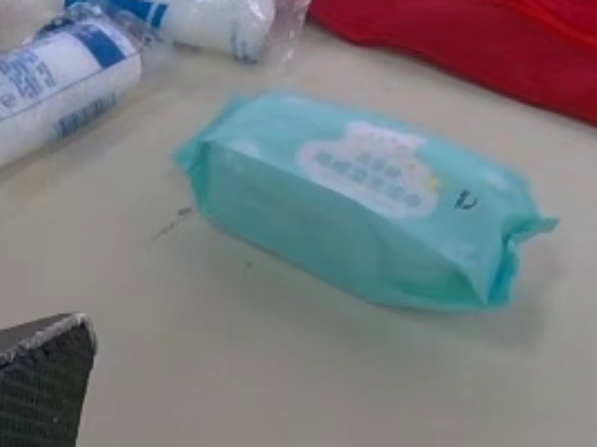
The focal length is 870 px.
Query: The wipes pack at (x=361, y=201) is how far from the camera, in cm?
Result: Roughly 23.0cm.
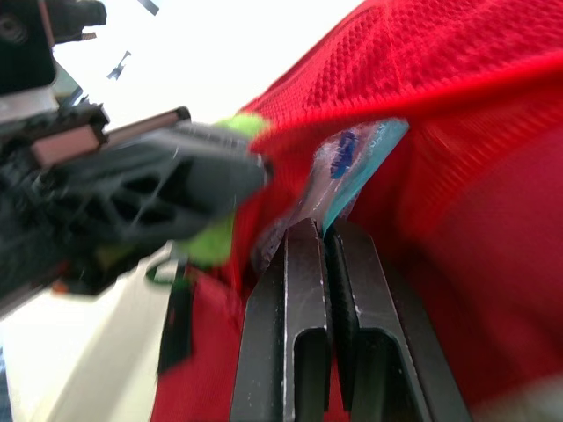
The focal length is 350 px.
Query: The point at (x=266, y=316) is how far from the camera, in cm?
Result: Roughly 6.1cm.
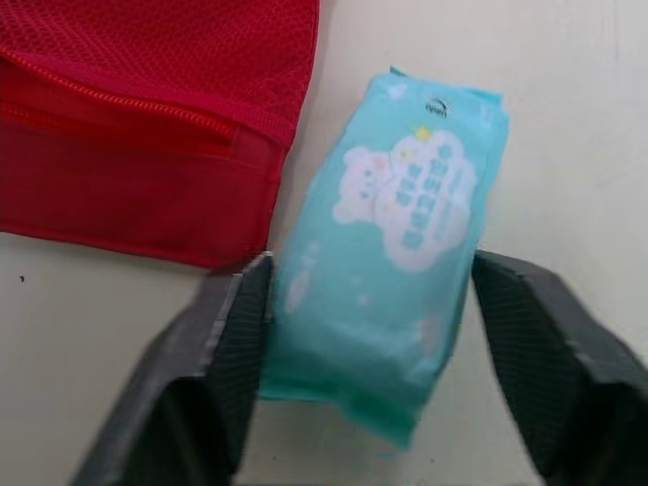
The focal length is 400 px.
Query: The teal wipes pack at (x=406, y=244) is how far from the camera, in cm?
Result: Roughly 9.0cm.
